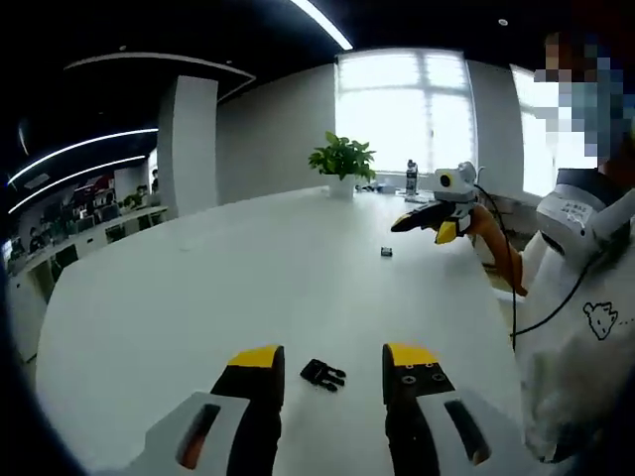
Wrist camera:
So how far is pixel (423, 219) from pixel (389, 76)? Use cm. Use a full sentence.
As the crow flies, pixel (423, 219) to pixel (389, 76) is 263.5 cm.
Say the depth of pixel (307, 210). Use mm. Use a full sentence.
Along the camera's viewing axis, pixel (307, 210) is 744 mm out.
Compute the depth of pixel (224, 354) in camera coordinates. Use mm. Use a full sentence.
Relative to the camera, pixel (224, 354) sits at a depth of 150 mm.
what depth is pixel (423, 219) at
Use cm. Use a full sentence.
The depth of pixel (423, 219) is 35.2 cm.
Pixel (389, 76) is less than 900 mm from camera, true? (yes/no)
No.
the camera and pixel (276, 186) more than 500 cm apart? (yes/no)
No.
